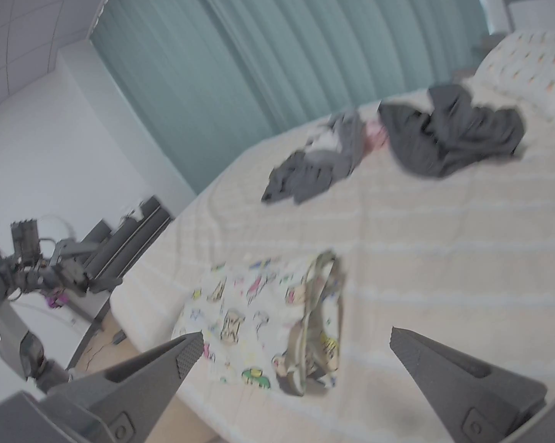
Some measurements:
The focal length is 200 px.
Input: Measure the spot at x=169, y=194 to the spot at x=312, y=172, straight line. Answer in m. Use a full sentence.
Output: The spot at x=169, y=194 and the spot at x=312, y=172 are 2.534 m apart.
Input: Using depth, how far is the spot at x=406, y=306 from the spot at x=200, y=288, in m? Use a full sentence.
Output: The Euclidean distance from the spot at x=406, y=306 to the spot at x=200, y=288 measures 0.344 m.
Input: Which one is more distant from the lens: the spot at x=406, y=306 or the spot at x=169, y=194? Use a full sentence.
Output: Comparing the spot at x=169, y=194 and the spot at x=406, y=306, the more distant object is the spot at x=169, y=194.
Input: In this picture, how far from the camera is the spot at x=312, y=172, in m? Use a full sentence.
Output: The camera is separated from the spot at x=312, y=172 by 0.464 m.
Input: Compute the depth of the spot at x=266, y=180 in camera coordinates. Answer in m. Tell me briefly.
Output: The spot at x=266, y=180 sits 0.756 m from the camera.
